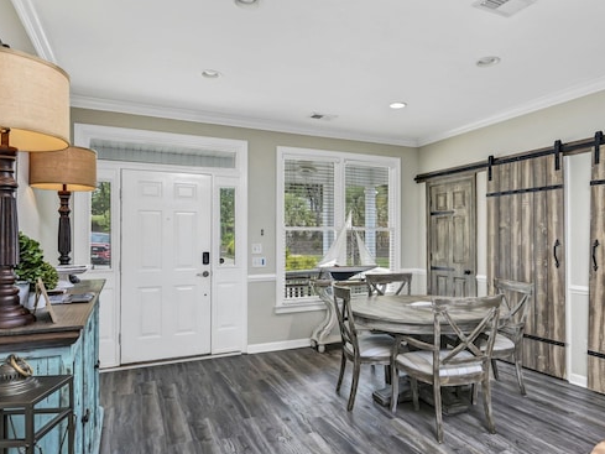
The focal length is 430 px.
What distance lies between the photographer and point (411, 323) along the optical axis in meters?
3.05

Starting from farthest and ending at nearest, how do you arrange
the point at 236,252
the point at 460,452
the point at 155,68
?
1. the point at 236,252
2. the point at 155,68
3. the point at 460,452

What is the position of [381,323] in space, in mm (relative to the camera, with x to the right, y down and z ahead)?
(593, 715, 3194)

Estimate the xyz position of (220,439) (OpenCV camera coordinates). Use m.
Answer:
(-0.54, 1.41, 2.96)

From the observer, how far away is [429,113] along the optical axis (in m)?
4.61

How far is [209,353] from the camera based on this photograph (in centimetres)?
485

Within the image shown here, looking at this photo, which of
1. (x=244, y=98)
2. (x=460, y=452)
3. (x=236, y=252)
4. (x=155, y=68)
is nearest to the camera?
(x=460, y=452)

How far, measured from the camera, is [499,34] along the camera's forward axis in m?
2.72

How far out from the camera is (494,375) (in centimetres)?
372

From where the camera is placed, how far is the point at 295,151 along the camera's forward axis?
5.23 metres

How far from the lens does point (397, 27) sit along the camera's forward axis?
2.68 meters

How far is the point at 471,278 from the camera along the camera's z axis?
194 inches

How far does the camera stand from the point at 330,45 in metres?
2.96

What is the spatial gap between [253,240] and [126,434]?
2406mm

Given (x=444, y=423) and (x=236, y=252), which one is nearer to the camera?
(x=444, y=423)

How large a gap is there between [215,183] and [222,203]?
231mm

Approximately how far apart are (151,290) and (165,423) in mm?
1693

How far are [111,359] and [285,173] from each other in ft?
8.88

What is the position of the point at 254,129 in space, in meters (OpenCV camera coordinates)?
(-0.55, -1.14, 5.01)

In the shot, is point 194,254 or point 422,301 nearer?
point 422,301

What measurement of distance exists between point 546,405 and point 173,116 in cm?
436

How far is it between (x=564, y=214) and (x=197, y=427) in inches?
140

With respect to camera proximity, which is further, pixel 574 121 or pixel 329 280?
pixel 329 280
